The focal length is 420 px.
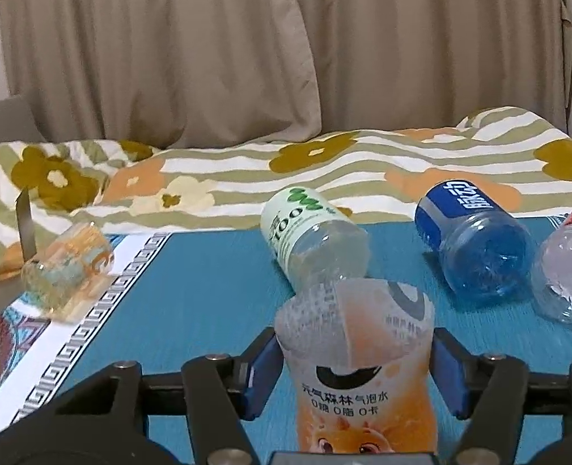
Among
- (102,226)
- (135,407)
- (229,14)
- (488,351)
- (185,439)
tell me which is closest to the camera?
(135,407)

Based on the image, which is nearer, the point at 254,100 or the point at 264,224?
the point at 264,224

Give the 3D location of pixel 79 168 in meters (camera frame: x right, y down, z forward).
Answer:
(-0.744, -0.225, 1.369)

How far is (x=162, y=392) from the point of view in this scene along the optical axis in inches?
3.65

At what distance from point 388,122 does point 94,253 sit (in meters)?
1.290

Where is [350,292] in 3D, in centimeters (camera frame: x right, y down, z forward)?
(2.0, 1.9, 13.2)

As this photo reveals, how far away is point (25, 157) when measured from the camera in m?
1.153

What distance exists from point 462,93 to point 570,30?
478 mm

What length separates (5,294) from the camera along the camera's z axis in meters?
0.774

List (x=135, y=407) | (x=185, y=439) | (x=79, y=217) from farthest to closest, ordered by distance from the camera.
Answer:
(x=79, y=217) → (x=185, y=439) → (x=135, y=407)

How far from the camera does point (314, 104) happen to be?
4.305 feet

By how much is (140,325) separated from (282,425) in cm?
15.5

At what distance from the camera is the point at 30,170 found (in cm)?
114.0

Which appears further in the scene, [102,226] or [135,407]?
[102,226]

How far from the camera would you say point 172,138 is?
5.441 feet

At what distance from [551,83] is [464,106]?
34.8cm

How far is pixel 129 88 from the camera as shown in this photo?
1512 millimetres

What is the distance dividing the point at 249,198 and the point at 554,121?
1.082m

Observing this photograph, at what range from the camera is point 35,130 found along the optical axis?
5.096ft

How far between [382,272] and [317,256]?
0.240ft

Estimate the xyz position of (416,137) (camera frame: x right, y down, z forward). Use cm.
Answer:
(39.4, -29.4, 123.2)

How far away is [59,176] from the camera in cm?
122.4

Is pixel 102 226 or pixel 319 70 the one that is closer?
pixel 102 226
